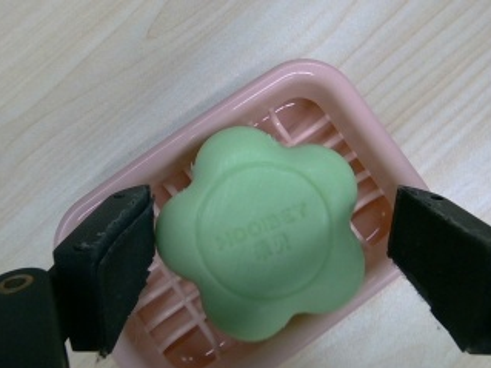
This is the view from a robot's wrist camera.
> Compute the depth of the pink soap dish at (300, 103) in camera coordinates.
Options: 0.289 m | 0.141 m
0.141 m
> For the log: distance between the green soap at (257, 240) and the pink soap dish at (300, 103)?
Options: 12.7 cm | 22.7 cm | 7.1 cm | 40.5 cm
7.1 cm
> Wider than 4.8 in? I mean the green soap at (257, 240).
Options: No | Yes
No
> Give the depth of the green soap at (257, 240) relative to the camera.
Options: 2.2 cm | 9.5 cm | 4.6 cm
9.5 cm
